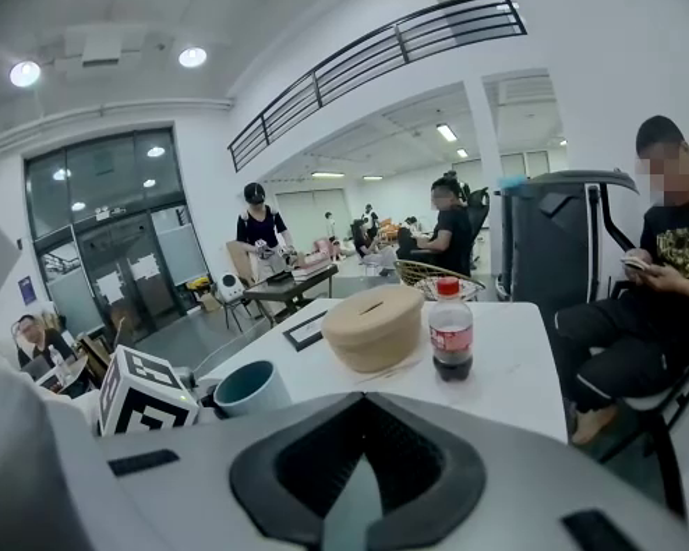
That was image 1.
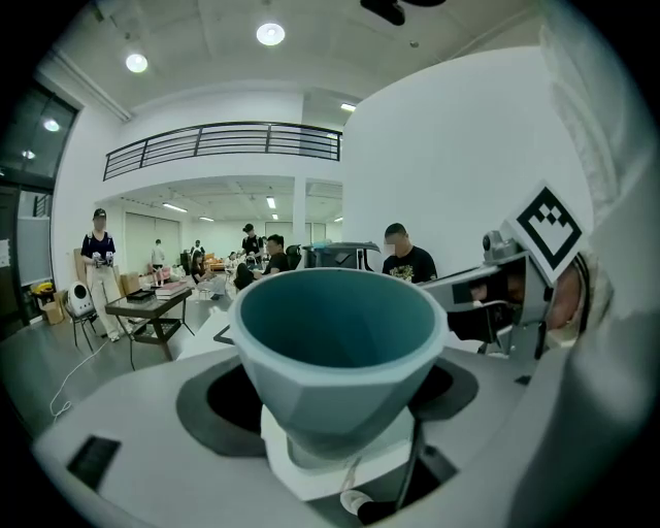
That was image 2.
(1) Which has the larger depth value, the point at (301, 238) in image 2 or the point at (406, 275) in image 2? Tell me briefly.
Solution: The point at (301, 238) in image 2.
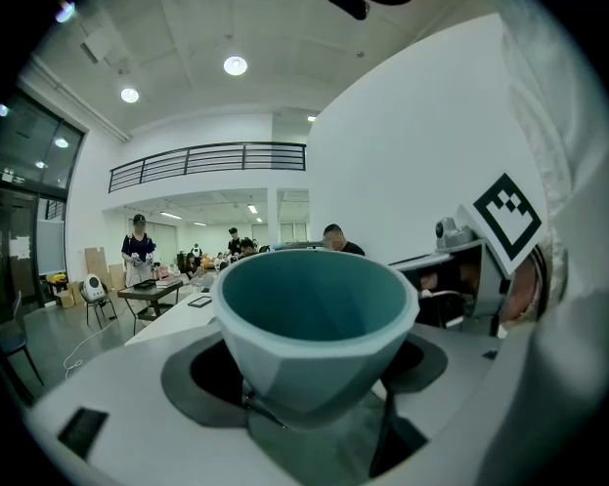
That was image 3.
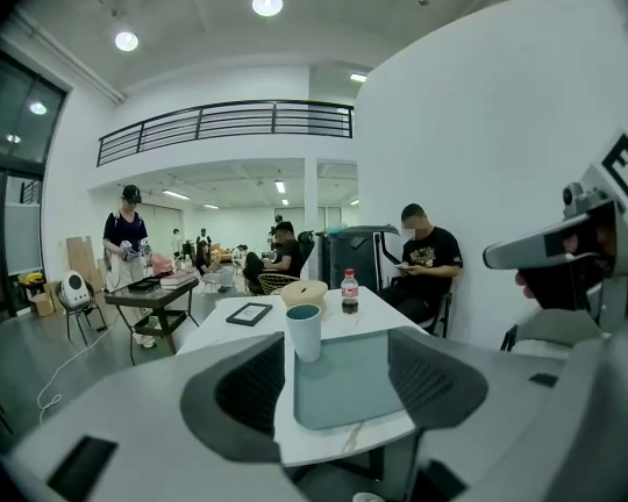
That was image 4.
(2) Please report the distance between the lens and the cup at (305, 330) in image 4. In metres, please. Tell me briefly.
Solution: 0.35 metres, roughly.
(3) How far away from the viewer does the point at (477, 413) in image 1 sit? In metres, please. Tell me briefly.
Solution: Roughly 0.21 metres.
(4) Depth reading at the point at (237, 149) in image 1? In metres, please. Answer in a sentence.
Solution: The point at (237, 149) in image 1 sits about 4.62 metres away.
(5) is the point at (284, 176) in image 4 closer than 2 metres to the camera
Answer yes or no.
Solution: No
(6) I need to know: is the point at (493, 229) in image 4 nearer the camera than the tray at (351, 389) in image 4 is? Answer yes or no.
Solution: No
